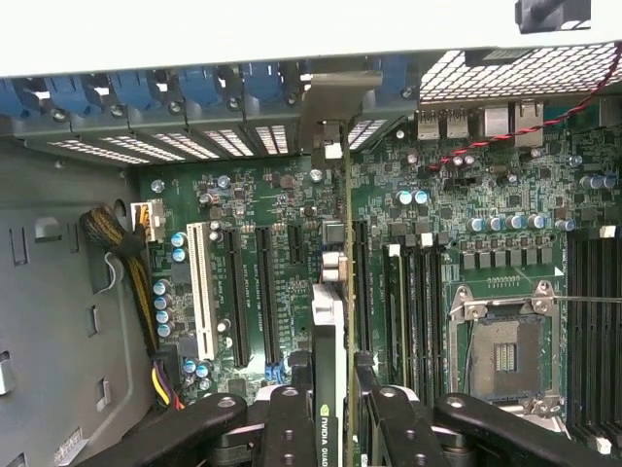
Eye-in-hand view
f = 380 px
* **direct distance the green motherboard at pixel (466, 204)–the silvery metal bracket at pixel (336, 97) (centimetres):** 15.7
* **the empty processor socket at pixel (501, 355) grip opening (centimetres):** 5.2
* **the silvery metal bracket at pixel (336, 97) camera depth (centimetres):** 12.5
